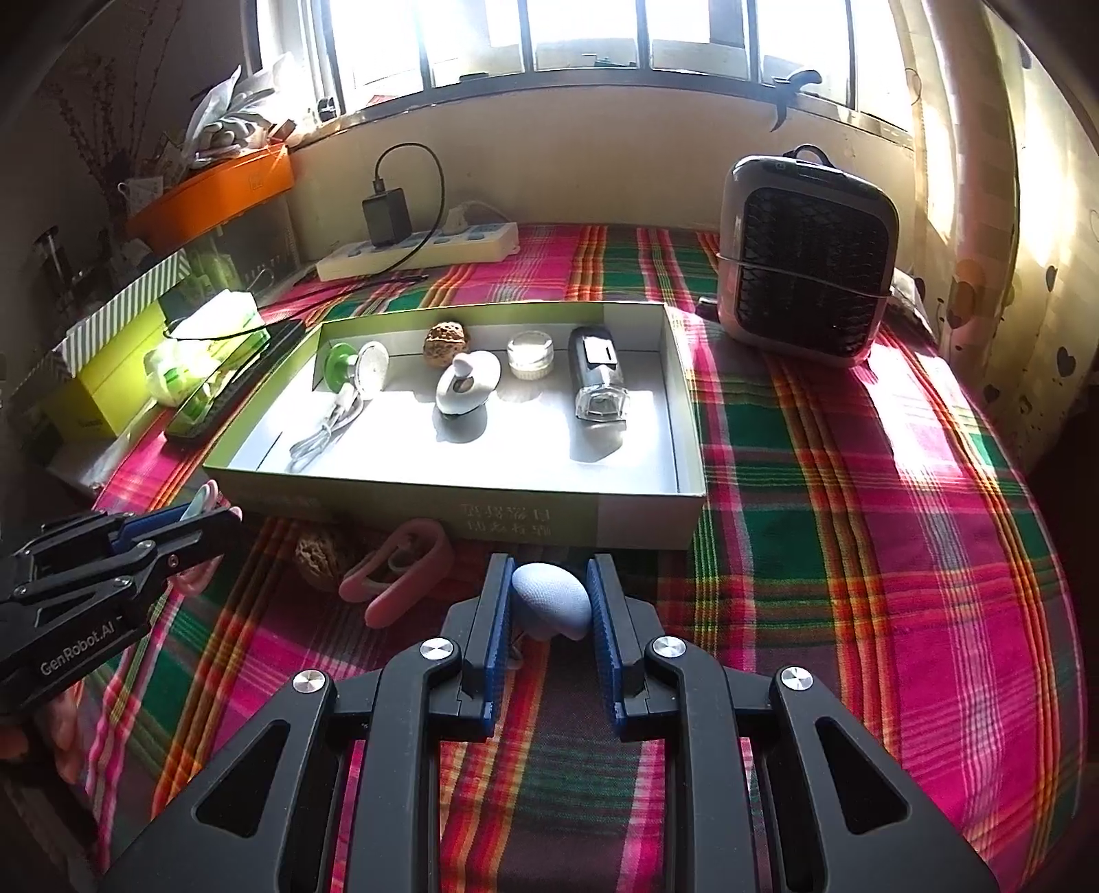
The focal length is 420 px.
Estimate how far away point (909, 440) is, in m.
0.190
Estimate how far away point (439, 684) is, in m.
0.071
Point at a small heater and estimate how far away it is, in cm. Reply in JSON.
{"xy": [807, 255], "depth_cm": 19.1}
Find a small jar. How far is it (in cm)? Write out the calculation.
Location: (532, 348)
Endpoints: (507, 355), (553, 355)
Size in pixels = 553 - 507 = 46 px
Actual size ≈ 2.6 cm
Distance from the camera = focal length * actual size / size in pixels = 420 * 2.6 / 46 = 23.7 cm
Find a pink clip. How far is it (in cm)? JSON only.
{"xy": [417, 553], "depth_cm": 15.6}
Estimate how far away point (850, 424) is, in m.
0.203
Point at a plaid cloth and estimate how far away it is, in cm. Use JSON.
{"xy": [871, 544], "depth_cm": 15.0}
